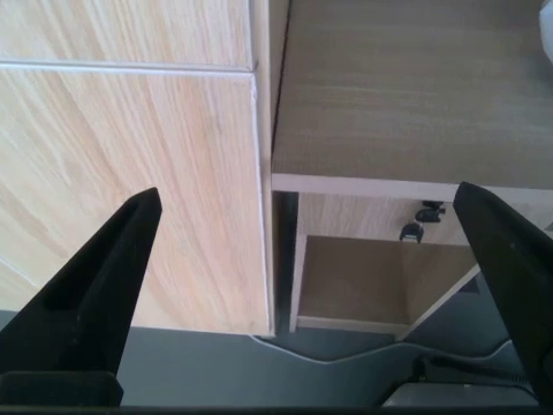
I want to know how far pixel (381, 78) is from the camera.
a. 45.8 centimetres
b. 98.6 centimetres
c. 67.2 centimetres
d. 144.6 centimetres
a. 45.8 centimetres
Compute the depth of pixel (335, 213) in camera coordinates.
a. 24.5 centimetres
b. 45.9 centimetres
b. 45.9 centimetres
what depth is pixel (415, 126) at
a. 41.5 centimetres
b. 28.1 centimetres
a. 41.5 centimetres
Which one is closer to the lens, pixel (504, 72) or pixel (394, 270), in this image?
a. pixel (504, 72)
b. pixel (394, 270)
a. pixel (504, 72)
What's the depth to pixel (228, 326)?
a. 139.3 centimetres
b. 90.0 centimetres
b. 90.0 centimetres
